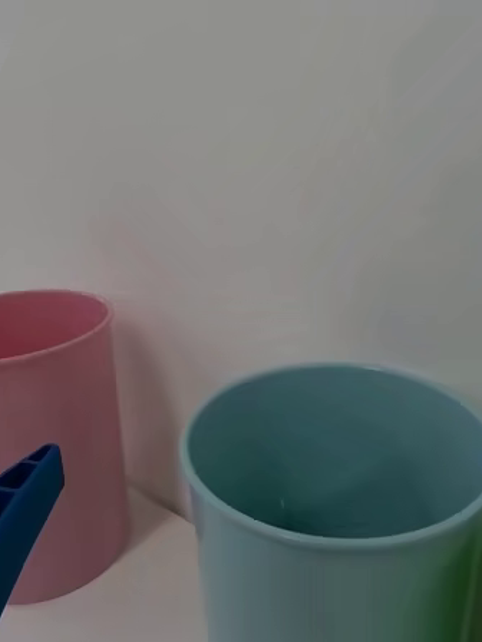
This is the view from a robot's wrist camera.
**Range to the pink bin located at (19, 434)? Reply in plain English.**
I'd say 425 millimeters.

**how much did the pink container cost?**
i can't tell its price from a photo.

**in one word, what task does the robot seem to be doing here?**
sorting

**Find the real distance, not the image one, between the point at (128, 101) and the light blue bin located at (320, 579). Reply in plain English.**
The distance is about 380 millimeters.

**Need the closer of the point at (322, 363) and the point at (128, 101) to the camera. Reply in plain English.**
Looks like the point at (322, 363).

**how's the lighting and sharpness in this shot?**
it's rather dim and a bit soft, with muted colors.

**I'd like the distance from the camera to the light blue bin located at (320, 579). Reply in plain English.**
Somewhere near 235 millimeters.

